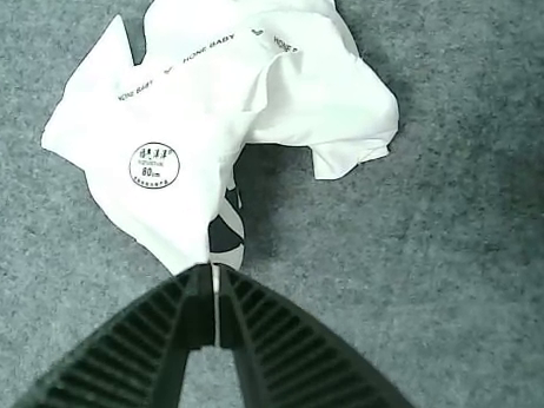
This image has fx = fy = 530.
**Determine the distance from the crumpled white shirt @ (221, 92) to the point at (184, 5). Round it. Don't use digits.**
nine centimetres

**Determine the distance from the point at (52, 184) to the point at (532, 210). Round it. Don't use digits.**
twenty-eight centimetres

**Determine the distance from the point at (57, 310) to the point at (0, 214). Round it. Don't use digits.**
seven centimetres

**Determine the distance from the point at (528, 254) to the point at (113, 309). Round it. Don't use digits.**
twenty-three centimetres

